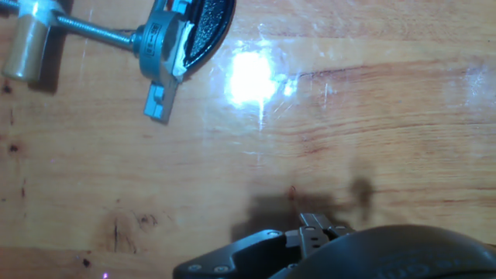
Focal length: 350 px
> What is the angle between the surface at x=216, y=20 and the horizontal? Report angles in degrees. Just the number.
14
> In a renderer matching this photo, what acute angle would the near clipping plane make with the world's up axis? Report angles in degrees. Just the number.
88
